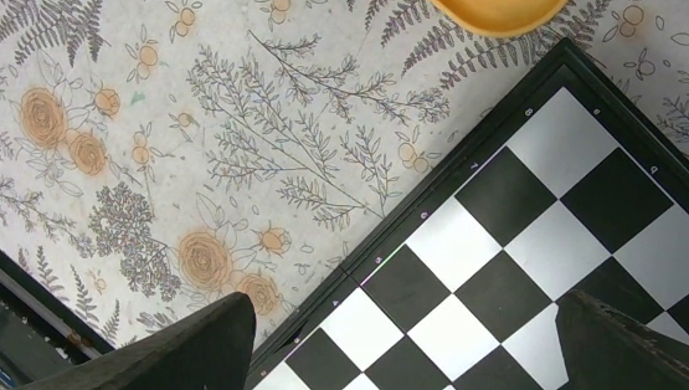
distance camera to the chequered board at [523, 216] (mm) = 248
the spot at [179, 221] z-depth (mm) = 356
far object the spot at [378, 147] vs the spot at [562, 376] = spot at [378, 147]
viewer distance to the spot at [332, 131] (mm) = 303
depth to the spot at [603, 350] (mm) = 106
spatial distance the chequered board at [523, 216] to the spot at [325, 306] (mm) = 120
lens-to-spot at [325, 306] distance (mm) = 299
distance camera to the spot at [653, 29] (mm) = 232
